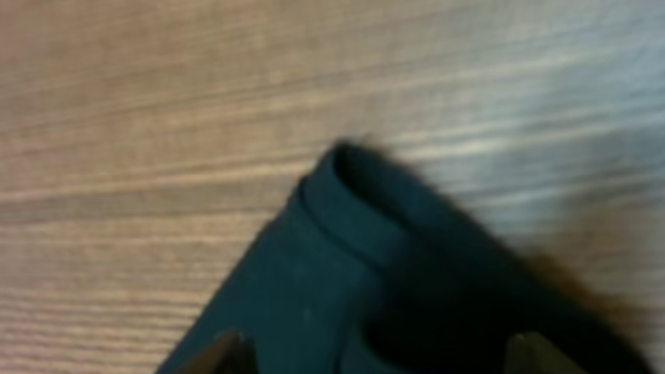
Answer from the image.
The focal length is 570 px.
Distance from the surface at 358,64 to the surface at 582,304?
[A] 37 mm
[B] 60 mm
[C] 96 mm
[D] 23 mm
C
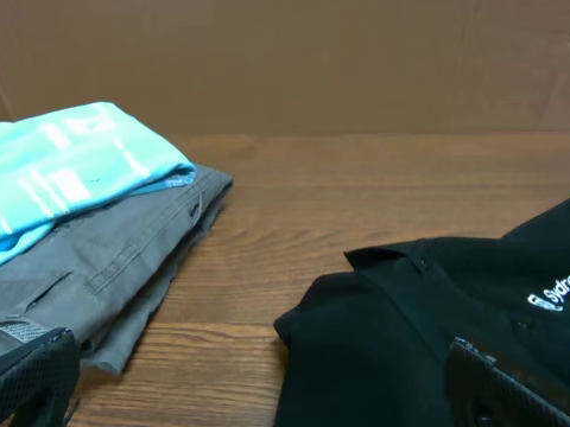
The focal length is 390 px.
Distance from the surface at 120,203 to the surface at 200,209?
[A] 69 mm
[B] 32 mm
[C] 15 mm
A
